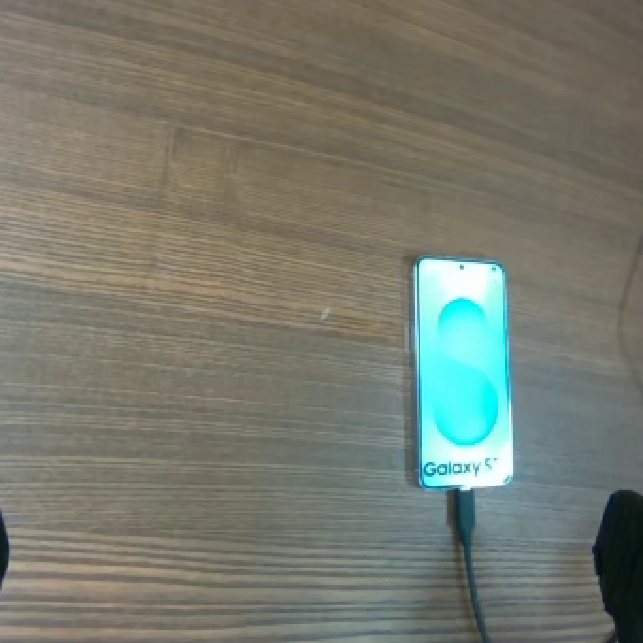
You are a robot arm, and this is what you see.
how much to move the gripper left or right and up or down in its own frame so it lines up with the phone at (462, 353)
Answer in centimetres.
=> 10.1 centimetres right, 12.7 centimetres down
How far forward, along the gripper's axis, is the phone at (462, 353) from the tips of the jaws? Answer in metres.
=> 0.270 metres
